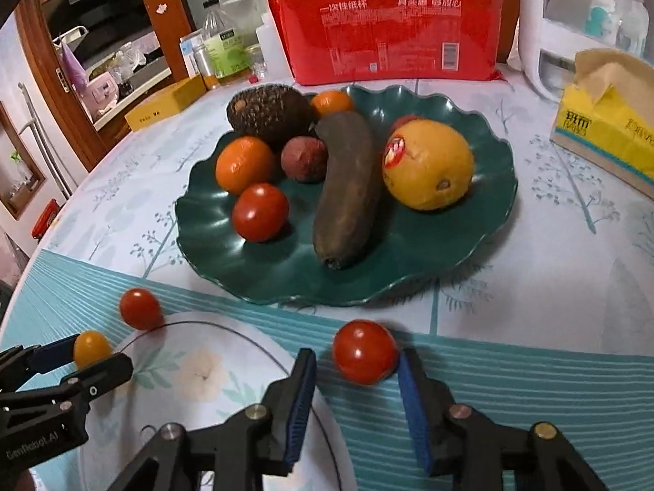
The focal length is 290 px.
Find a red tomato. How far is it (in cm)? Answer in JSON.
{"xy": [364, 352], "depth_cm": 11.1}
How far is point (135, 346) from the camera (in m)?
0.15
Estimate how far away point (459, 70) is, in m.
0.29
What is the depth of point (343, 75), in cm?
31.5
